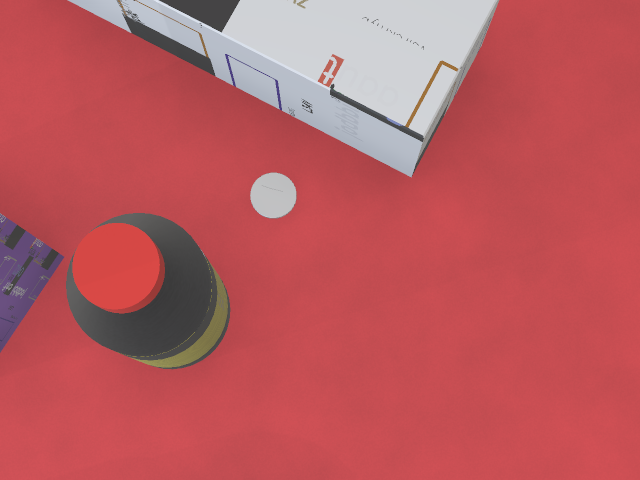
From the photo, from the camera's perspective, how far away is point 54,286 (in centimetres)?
55.0

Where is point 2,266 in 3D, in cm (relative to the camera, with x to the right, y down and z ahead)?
(-12.9, 1.1, 47.9)

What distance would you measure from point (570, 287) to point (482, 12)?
139mm

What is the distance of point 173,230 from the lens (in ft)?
1.454

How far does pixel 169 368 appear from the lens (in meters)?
0.537

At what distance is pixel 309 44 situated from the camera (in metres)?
0.488

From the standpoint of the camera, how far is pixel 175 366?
0.526m

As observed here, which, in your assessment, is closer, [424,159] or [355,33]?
[355,33]

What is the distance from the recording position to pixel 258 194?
1.818 ft

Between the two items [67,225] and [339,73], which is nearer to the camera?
[339,73]

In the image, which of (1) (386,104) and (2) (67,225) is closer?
(1) (386,104)

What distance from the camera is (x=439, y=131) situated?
56.0 cm

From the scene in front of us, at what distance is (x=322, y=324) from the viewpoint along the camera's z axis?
1.790ft

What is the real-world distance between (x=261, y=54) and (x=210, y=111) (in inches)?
3.23

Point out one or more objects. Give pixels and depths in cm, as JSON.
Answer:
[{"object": "coin", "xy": [273, 195], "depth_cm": 55.4}]

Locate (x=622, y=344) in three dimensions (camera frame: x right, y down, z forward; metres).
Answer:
(0.140, 0.048, 0.543)

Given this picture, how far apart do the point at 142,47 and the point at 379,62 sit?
13.9cm

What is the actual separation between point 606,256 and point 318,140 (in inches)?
5.74
